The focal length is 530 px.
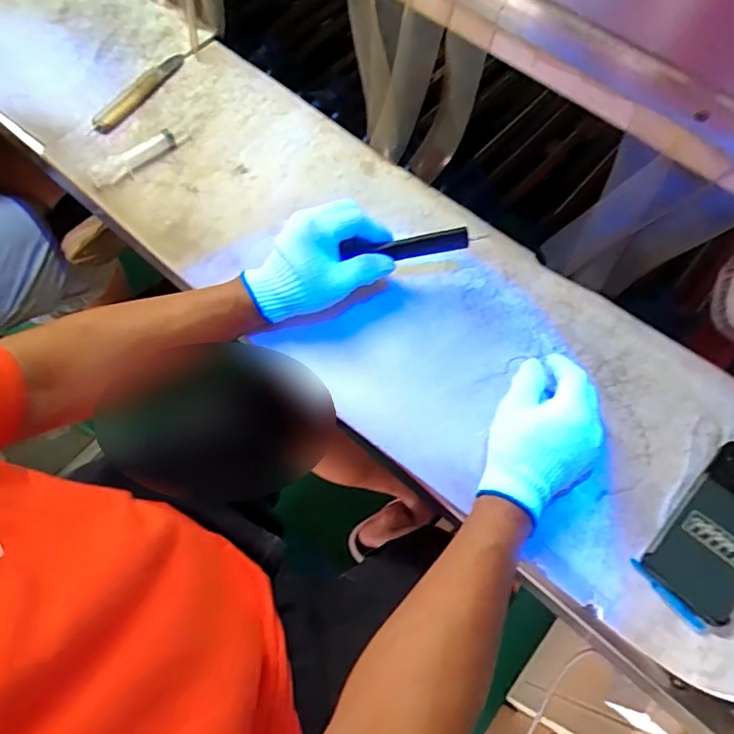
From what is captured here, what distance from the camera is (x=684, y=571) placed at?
473 millimetres

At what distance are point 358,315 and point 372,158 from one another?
230 millimetres

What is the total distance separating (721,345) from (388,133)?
0.502 meters

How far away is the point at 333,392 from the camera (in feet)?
1.841

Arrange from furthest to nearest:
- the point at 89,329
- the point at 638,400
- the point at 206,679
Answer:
1. the point at 638,400
2. the point at 89,329
3. the point at 206,679

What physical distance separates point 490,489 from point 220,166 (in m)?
0.514

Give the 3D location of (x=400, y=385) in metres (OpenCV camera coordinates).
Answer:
(0.036, 0.020, 0.565)

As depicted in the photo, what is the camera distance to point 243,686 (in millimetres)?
403

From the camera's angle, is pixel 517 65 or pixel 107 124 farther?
pixel 107 124

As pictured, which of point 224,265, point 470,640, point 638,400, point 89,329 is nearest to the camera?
point 470,640

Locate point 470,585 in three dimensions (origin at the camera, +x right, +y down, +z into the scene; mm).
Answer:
(83, 175, 423)

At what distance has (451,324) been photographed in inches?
23.57

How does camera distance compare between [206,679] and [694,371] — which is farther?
[694,371]

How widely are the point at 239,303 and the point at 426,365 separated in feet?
0.684

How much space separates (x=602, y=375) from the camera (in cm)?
57.8

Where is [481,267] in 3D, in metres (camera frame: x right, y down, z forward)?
(0.135, -0.117, 0.622)

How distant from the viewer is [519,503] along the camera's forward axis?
0.460 meters

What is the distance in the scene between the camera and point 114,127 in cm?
68.0

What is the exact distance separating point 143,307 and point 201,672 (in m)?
0.326

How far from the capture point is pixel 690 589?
0.466m

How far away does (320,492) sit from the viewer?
1.306 m

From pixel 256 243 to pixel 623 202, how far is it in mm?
394
